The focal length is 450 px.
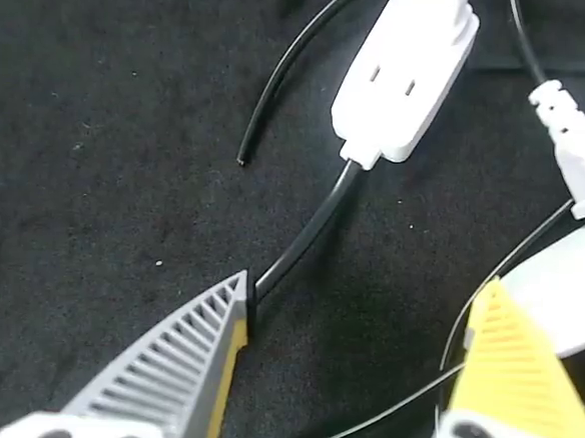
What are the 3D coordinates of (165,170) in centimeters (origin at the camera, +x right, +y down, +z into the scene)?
(-4.9, -1.9, 17.5)

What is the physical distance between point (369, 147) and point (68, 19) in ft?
0.501

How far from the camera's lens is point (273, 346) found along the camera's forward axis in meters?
0.153

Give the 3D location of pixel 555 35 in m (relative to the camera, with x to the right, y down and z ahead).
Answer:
(0.090, -0.063, 0.160)

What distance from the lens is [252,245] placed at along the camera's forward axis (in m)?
0.162

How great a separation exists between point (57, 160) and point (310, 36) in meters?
0.114

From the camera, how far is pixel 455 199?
0.153 metres

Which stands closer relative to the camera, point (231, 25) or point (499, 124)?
point (499, 124)

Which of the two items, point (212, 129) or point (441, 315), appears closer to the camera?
point (441, 315)

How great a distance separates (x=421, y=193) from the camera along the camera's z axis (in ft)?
0.511

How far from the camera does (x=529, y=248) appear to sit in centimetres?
14.6

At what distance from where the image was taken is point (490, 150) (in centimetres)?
15.5

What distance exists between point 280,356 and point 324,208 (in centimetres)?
5.2

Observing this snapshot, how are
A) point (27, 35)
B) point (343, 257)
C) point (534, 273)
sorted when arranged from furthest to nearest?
point (27, 35) > point (343, 257) > point (534, 273)

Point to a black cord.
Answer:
(299, 239)

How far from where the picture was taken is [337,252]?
0.156 meters

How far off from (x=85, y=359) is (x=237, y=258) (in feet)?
0.219

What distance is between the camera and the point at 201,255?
0.165 m
